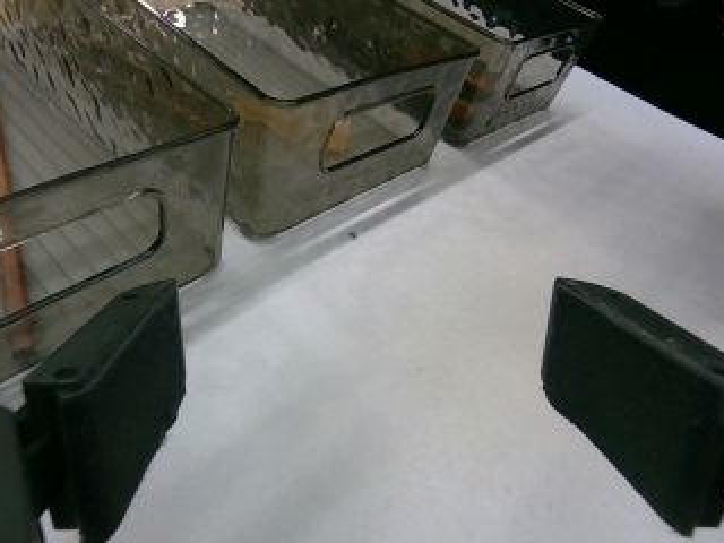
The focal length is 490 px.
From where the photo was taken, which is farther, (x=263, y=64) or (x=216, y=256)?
(x=263, y=64)

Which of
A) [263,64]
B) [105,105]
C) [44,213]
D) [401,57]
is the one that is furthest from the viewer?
[263,64]

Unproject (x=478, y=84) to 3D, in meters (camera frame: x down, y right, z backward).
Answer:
(-0.122, 0.075, -0.327)

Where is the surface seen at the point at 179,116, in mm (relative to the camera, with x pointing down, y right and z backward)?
(-63, -75, -196)

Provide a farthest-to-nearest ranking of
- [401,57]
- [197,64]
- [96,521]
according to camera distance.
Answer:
1. [401,57]
2. [197,64]
3. [96,521]

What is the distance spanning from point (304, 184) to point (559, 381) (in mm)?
166

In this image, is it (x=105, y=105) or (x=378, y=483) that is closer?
(x=378, y=483)

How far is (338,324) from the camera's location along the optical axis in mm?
219

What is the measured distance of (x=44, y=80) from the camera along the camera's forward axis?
0.269 m

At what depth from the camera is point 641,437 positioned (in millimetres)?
76

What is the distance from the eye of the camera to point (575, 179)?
1.205 ft

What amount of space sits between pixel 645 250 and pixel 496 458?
205 mm

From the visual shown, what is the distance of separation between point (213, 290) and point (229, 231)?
0.039m

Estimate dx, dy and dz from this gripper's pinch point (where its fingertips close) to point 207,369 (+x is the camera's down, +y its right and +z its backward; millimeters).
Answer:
(31, -61, -72)

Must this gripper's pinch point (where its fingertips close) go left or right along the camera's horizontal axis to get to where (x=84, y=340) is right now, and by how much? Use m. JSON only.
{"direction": "left", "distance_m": 0.044}

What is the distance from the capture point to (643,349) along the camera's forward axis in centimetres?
7.4

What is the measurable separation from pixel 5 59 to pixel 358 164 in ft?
0.762

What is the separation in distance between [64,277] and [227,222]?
79 mm

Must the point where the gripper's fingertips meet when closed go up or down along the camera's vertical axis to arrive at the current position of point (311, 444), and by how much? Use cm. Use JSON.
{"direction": "down", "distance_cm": 5.5}

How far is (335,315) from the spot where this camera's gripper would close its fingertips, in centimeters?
10.9

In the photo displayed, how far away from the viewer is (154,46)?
21.8 centimetres

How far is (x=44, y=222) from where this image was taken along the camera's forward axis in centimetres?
13.2

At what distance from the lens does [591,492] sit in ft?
0.642

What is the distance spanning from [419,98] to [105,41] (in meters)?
0.165

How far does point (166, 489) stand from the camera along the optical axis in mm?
153

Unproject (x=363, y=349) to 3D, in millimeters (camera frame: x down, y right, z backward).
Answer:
(34, 0, -213)
